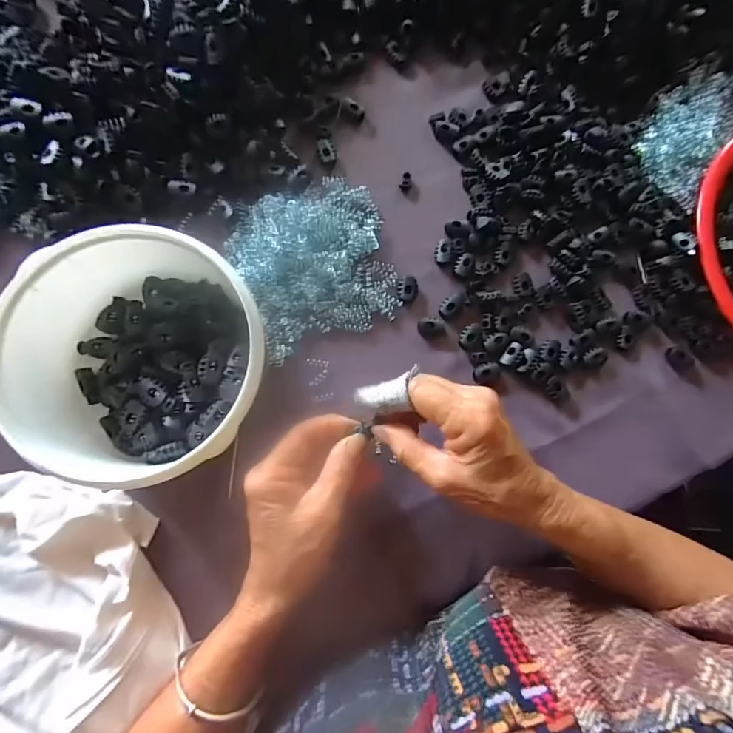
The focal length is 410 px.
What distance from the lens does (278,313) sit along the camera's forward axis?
0.338 m

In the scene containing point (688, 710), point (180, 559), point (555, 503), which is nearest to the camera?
point (688, 710)

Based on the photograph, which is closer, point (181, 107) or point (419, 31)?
point (181, 107)

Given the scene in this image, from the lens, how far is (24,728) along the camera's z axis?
0.265 metres

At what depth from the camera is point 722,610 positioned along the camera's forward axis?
233mm

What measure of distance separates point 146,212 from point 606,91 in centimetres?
42.0

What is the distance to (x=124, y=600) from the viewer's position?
281mm

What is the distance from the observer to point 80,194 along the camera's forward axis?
1.049 feet

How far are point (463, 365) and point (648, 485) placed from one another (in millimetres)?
188

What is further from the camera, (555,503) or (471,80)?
(471,80)

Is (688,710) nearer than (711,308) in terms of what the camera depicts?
Yes

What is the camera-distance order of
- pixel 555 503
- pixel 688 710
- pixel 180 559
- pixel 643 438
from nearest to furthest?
1. pixel 688 710
2. pixel 555 503
3. pixel 180 559
4. pixel 643 438

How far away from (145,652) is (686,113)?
2.045 ft

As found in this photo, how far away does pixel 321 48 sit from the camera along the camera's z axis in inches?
14.49

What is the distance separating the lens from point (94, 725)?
10.39 inches

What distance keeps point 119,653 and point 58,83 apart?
1.311 ft

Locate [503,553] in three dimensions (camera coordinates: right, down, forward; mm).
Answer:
(112, 152, 338)

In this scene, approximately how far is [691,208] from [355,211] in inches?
11.84

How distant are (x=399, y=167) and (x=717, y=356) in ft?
1.090

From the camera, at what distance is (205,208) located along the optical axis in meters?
0.348

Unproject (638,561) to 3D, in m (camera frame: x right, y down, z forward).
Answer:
(0.171, 0.122, 0.258)

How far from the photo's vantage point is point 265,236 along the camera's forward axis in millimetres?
333

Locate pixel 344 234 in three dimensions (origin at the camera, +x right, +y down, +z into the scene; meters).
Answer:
(-0.018, -0.111, 0.346)
